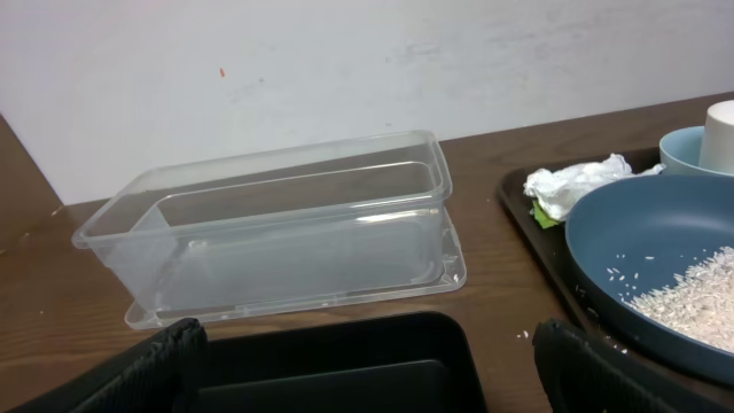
By how much should the gripper move forward to bring its tips level with the white cup at (717, 143)? Reply in plain English. I'd say 24.9 cm.
Is the separation between the light blue bowl at (681, 141) and the tool tip below 90 cm? (Y/N) Y
With respect to the gripper, is the white cup at (717, 143) located on the left or on the right? Reply in plain English. Looks like right.
